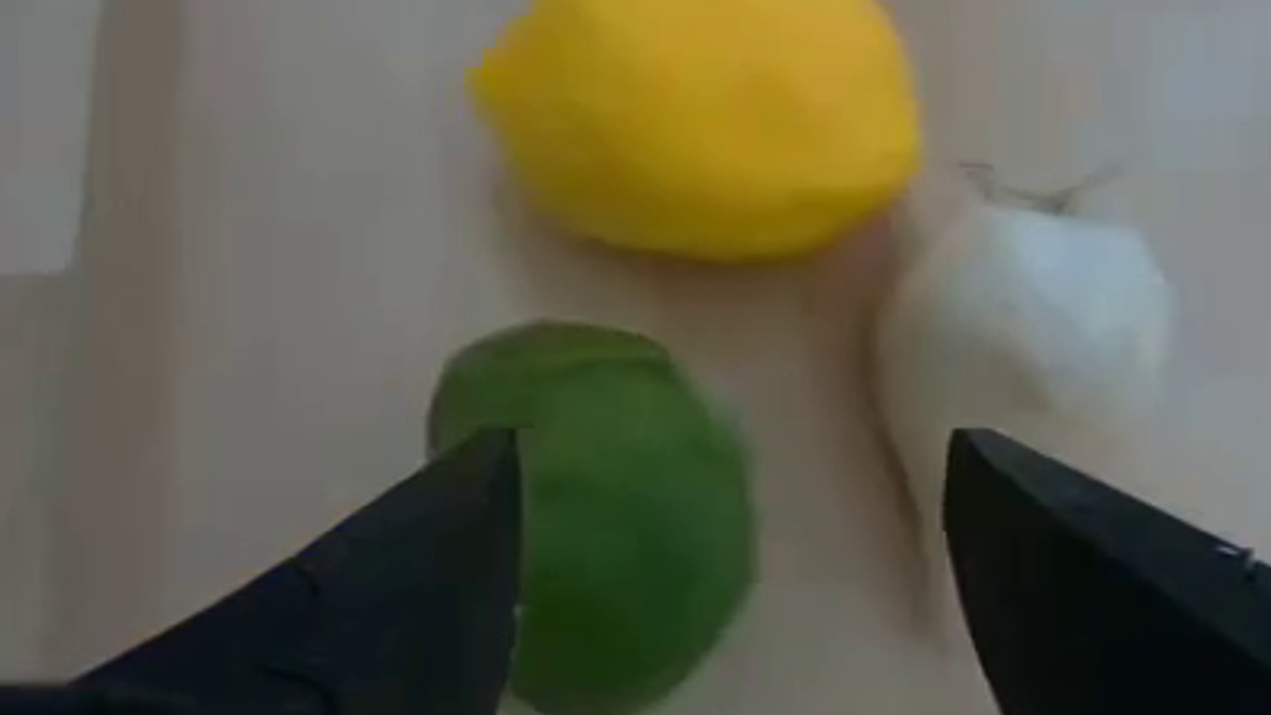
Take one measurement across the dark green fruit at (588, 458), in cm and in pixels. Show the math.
Real size ≈ 5.2 cm
Opposite edges: (540, 324), (671, 691)
Size in the image = √((671 - 540)² + (691 - 324)²) = 390 px
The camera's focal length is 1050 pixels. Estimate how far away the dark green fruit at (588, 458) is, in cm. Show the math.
Depth = focal length · real size / size in the image = 1050 · 5.2 / 390 = 14.0 cm
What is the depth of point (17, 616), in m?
0.144
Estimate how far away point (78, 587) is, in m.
0.146
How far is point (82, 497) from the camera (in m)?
0.151
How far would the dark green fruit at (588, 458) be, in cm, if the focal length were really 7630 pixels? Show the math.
Depth = focal length · real size / size in the image = 7630 · 5.2 / 390 = 101.7 cm
